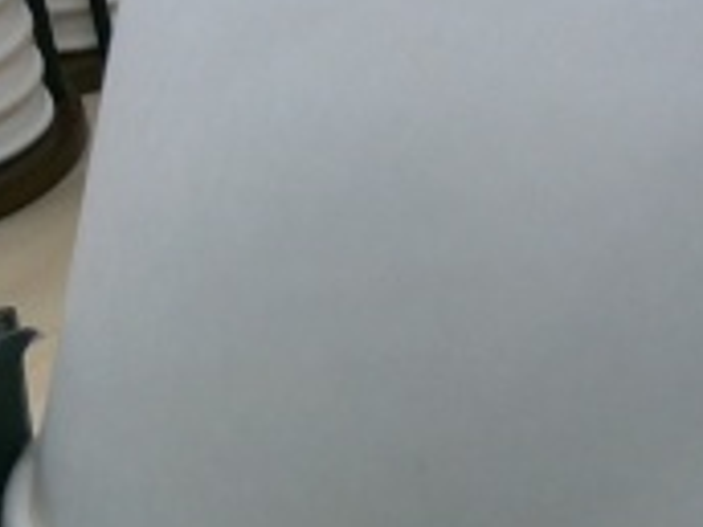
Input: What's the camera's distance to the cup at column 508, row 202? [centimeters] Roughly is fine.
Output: 6
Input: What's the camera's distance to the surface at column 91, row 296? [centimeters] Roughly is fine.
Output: 7
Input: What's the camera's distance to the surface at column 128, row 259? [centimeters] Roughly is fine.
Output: 7
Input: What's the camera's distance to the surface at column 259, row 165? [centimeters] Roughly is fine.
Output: 6
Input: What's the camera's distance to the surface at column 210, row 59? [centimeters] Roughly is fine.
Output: 6
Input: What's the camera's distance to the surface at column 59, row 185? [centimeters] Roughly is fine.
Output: 29
